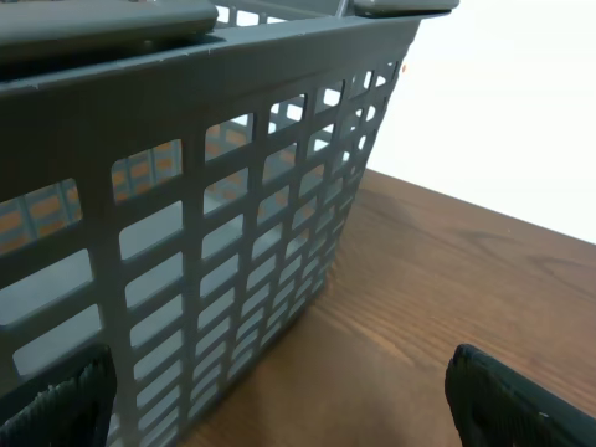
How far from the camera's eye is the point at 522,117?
54.5cm

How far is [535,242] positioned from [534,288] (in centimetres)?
10.7

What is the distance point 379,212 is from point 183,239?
448 mm

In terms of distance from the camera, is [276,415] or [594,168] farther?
[594,168]

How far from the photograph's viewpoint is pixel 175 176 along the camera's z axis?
12.1cm

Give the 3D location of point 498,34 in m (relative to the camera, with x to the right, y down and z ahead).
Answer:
(0.250, -0.237, 0.512)

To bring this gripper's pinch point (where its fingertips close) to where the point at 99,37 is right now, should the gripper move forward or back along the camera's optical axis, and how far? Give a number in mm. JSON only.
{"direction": "back", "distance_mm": 23}

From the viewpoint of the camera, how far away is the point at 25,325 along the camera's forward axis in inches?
4.01

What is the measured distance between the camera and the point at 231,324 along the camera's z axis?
0.730 ft

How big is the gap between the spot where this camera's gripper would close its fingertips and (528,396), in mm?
52

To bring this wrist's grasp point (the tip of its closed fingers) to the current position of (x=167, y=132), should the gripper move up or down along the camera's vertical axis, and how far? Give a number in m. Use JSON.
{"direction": "up", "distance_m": 0.058}

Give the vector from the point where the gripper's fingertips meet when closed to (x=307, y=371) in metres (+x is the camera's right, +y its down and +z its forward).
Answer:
(0.013, 0.090, 0.242)

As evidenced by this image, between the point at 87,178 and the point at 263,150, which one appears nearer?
the point at 87,178

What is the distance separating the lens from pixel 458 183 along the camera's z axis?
626 mm

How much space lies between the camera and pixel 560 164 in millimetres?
551

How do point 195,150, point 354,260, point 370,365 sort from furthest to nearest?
point 354,260
point 370,365
point 195,150

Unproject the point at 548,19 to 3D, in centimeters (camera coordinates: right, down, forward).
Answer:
(29.2, -23.9, 48.2)

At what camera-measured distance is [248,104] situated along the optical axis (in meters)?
0.131

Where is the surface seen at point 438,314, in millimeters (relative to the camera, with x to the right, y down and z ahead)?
(141, 92, 413)

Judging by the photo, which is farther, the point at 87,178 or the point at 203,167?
the point at 203,167

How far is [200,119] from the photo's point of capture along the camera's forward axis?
11.5cm

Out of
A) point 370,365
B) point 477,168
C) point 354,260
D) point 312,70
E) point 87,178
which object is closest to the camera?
point 87,178

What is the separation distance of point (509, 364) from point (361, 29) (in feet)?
1.104

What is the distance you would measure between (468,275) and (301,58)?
1.326 feet

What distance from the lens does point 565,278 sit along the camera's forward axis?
1.608 ft

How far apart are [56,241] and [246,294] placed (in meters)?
0.131

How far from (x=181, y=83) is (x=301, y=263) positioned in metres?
0.185
